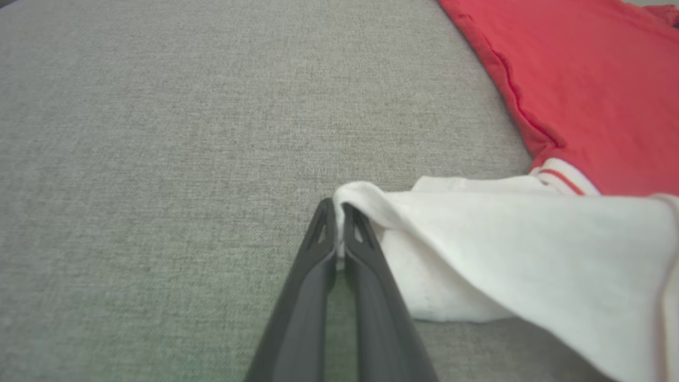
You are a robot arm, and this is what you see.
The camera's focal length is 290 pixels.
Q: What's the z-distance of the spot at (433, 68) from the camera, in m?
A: 0.166
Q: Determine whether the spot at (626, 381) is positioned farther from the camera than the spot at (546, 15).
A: No.
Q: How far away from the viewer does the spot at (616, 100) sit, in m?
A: 0.154
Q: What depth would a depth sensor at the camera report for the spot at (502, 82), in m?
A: 0.154
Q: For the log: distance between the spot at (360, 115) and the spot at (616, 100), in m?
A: 0.143
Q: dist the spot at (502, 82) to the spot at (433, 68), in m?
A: 0.038
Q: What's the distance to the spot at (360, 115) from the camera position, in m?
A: 0.139
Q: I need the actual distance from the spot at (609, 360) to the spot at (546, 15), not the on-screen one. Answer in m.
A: 0.252
